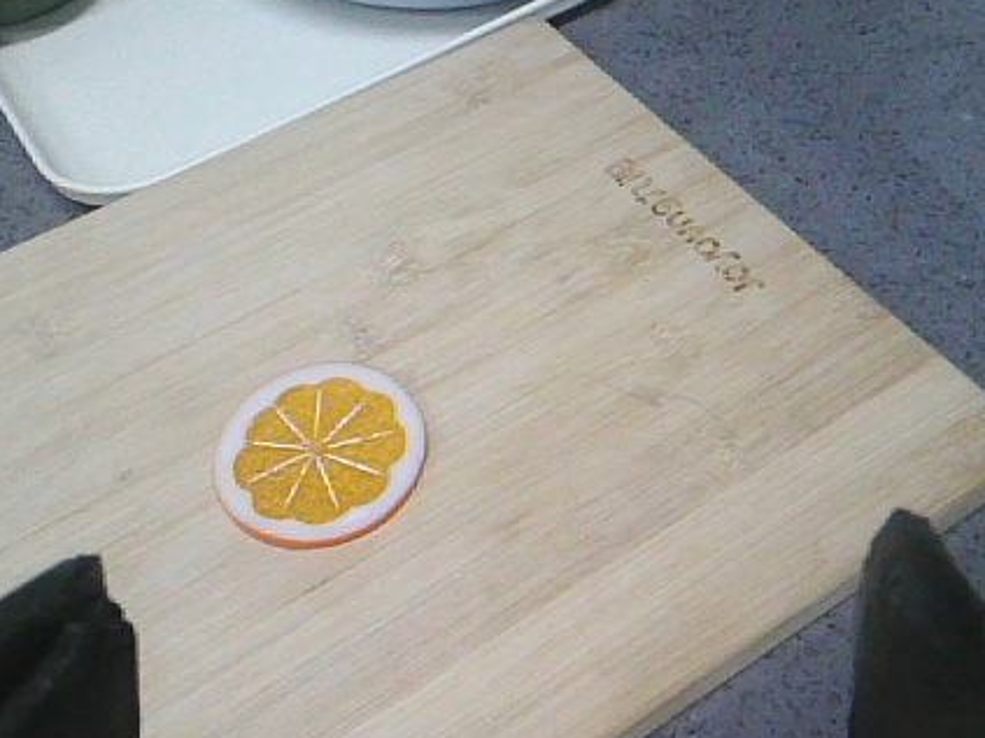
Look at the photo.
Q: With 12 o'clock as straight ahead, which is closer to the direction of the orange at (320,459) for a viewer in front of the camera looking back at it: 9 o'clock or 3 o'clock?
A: 3 o'clock.
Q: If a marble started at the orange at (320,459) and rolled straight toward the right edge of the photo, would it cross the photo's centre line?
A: Yes.
